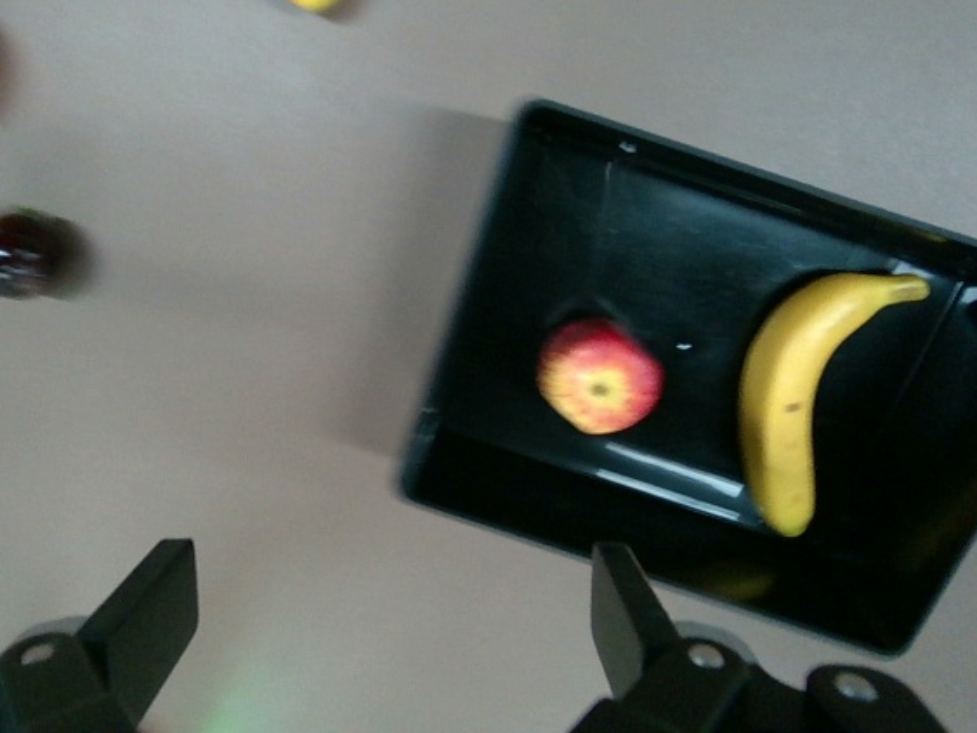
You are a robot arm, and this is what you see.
In standard pixel coordinates, does the banana at (795, 343) have a larger x-coordinate than the small red apple at (597, 377)? Format: JSON
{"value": "yes"}
If this photo were rotated 90 degrees counterclockwise, would the banana at (795, 343) end up nearer the top or bottom? Format: JSON
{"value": "top"}
